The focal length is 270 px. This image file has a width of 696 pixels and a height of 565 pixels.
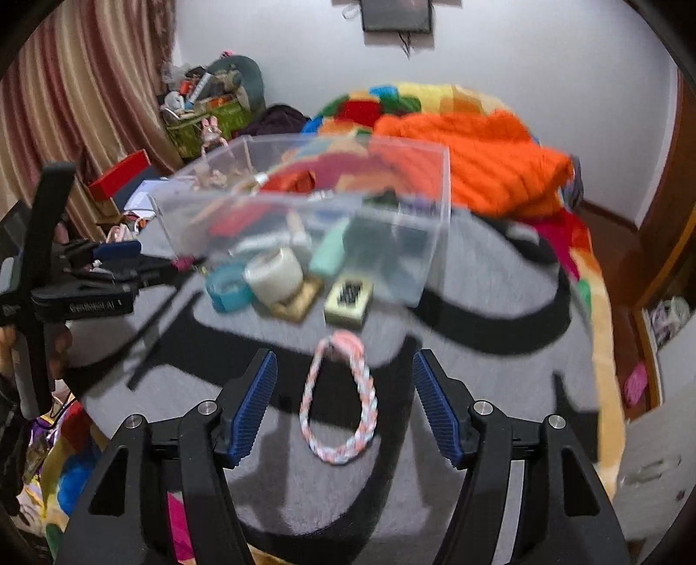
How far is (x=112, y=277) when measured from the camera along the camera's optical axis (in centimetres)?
13.9

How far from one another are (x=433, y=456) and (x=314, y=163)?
12.10 inches

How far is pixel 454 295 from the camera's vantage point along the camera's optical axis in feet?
0.640

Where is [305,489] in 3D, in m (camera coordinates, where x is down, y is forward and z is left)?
(0.099, 0.105, 0.018)

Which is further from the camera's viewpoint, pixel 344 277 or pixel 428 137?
pixel 428 137

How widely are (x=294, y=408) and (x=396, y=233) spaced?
0.377 feet

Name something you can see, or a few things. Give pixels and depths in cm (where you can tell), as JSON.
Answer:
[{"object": "teal tape roll", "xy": [229, 285], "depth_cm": 19.5}, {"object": "clear plastic box", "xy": [440, 209]}, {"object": "white tape roll", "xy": [274, 274], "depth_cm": 16.8}]

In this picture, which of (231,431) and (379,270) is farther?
(379,270)

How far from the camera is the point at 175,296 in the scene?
0.676 ft

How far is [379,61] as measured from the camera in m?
1.195

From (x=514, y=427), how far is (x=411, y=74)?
180.1 centimetres

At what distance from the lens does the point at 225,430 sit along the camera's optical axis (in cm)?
6.5

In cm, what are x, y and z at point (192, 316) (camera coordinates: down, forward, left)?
(2.2, 18.9, 11.8)

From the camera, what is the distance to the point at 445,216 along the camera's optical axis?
0.457 feet

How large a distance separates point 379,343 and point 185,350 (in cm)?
13.7

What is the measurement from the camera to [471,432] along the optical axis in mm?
64

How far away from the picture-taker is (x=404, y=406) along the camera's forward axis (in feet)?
0.452

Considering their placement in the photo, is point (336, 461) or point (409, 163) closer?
point (336, 461)
